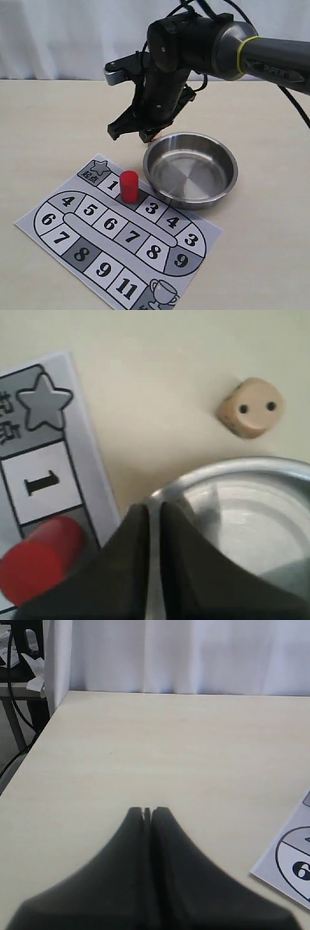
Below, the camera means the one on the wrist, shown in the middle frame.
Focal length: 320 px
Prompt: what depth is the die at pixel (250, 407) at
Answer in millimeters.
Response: 187 millimeters

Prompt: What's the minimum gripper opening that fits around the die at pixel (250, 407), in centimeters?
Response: 4 centimeters

